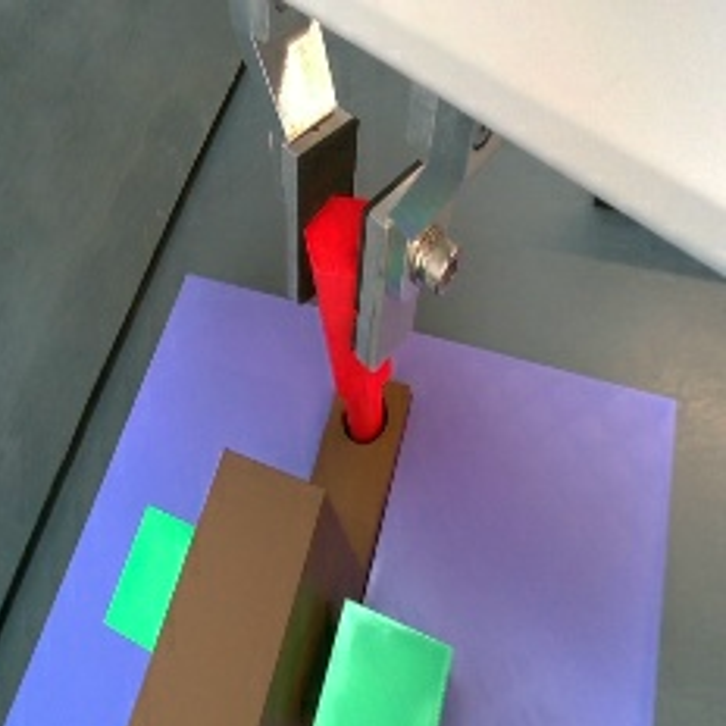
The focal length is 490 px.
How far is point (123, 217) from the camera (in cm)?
33.5
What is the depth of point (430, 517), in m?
0.19
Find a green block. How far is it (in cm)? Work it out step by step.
Location: (383, 699)
Edges: (323, 686), (438, 716)
Span in pixels = √((438 − 323)² + (716 − 686)²) = 119 px
Physical span ≈ 3.0 cm
Distance = focal length × physical span ÷ span in pixels = 490 × 3.0 ÷ 119 = 12.4 cm
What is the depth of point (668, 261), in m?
0.26
